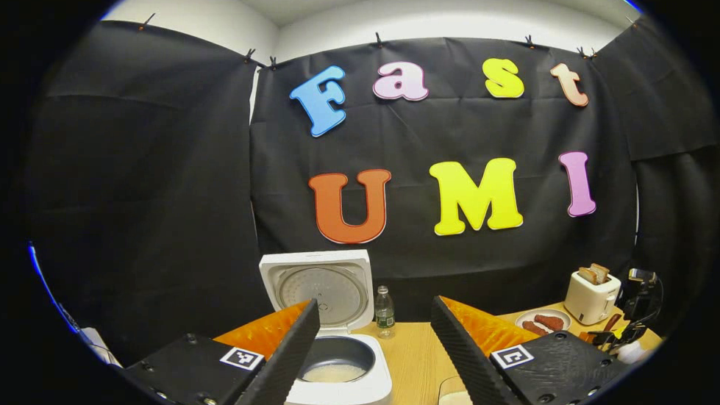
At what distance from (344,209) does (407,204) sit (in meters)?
0.226

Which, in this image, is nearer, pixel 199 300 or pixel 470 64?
pixel 199 300

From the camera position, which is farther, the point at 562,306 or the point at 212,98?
the point at 212,98

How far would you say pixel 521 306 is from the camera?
67.3cm

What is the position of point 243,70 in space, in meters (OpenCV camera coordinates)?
(-0.542, -0.660, 0.806)

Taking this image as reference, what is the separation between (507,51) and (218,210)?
4.641 ft

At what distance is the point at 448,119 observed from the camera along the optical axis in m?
0.762

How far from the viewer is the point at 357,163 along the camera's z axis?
0.840 m

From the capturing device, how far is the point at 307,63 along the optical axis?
890mm

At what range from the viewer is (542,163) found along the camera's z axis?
26.24 inches

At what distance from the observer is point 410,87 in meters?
0.793

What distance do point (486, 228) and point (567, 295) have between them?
0.419 meters

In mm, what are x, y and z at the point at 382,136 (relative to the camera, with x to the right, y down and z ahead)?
(77, -274, 821)

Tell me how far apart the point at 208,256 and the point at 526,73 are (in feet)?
4.923

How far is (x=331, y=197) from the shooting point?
0.850 m

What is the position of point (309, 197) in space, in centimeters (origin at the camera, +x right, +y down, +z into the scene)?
(-19.3, -2.2, 87.5)

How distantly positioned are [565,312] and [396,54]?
1.298 metres

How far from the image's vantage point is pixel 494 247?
71.7 cm

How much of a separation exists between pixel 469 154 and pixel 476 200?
185 mm

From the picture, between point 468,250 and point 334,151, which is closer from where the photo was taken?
point 468,250

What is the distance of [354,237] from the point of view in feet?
2.720

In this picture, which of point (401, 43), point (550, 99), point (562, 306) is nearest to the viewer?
point (562, 306)

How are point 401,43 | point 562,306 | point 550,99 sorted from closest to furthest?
point 562,306, point 550,99, point 401,43
